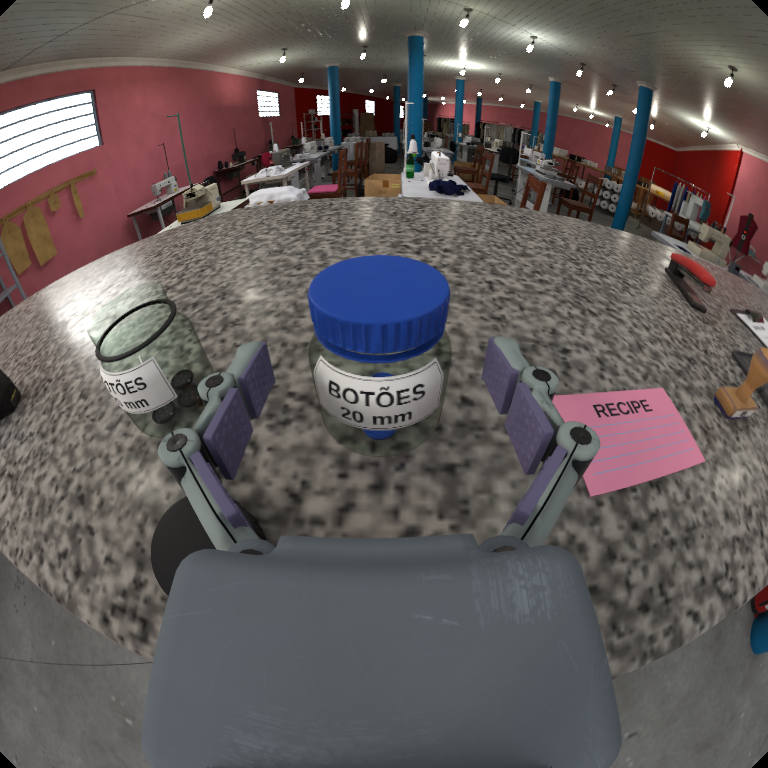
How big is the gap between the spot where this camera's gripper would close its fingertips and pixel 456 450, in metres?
0.073

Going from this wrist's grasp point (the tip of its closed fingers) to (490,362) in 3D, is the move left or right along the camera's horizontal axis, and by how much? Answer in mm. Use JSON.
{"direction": "right", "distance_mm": 50}

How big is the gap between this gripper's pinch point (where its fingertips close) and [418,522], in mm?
79

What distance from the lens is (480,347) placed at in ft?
0.776

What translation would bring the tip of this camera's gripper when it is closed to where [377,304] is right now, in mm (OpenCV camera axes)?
(0, -21, -20)

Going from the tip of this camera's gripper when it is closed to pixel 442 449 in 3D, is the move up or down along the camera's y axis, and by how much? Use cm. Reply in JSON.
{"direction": "down", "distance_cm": 4.6}

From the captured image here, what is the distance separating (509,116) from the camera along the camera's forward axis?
11169 millimetres

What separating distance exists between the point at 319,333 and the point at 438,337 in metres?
0.050

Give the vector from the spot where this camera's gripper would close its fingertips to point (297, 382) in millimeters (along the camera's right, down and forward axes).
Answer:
(-56, 8, 73)

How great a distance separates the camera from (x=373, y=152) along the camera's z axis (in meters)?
5.303

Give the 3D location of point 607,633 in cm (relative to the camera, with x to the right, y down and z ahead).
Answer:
(10.8, 12.1, 9.4)

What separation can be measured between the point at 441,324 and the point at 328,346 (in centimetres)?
4.8

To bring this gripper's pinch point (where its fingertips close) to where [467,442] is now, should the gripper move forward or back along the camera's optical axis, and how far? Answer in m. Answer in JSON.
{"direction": "forward", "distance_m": 0.038}

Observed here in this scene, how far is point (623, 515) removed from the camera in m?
0.137

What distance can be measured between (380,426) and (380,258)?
0.082 metres

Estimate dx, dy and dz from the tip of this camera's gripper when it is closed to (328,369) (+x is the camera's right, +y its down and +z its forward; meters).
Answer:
(-0.021, 0.003, -0.002)

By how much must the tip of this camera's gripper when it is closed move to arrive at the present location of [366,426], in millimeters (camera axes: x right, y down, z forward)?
(-5, 29, 8)

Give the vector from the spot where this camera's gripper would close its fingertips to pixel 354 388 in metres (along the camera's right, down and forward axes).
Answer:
(-0.010, 0.011, -0.006)

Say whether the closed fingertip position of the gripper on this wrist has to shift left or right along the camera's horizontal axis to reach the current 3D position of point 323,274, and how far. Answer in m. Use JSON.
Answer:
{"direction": "left", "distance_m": 0.025}

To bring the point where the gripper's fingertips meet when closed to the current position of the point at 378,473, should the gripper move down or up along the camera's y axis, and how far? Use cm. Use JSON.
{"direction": "down", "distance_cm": 5.6}
